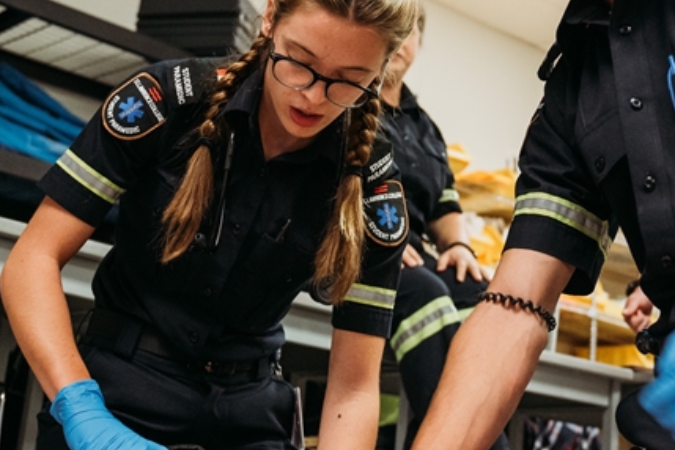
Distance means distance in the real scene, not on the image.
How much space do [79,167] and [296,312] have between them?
1.30 metres

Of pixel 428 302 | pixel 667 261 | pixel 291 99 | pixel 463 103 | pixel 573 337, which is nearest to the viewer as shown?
pixel 667 261

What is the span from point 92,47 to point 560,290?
289 cm

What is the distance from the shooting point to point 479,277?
3.19 metres

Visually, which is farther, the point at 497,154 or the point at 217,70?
the point at 497,154

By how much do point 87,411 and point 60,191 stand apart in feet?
1.10

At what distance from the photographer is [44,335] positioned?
149 cm

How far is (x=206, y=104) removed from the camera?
1.61 meters

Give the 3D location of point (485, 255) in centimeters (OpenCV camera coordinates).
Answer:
(52, 11, 394)

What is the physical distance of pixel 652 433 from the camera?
114 cm

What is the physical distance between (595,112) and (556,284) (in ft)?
0.69

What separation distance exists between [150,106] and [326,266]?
34cm

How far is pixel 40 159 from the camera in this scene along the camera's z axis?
127 inches

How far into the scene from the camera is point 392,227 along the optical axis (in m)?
1.69

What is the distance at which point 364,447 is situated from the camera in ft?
5.33

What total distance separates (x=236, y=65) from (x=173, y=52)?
2142mm

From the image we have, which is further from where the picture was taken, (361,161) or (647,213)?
(361,161)

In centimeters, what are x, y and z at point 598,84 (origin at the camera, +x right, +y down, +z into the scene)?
(30, -16, 129)

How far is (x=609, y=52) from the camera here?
1.28 metres

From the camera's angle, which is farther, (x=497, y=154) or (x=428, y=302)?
(x=497, y=154)

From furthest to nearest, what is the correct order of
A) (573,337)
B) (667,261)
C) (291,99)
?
(573,337), (291,99), (667,261)

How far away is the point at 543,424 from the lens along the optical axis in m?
4.86

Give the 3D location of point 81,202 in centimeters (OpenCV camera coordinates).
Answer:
(-36, -3, 157)
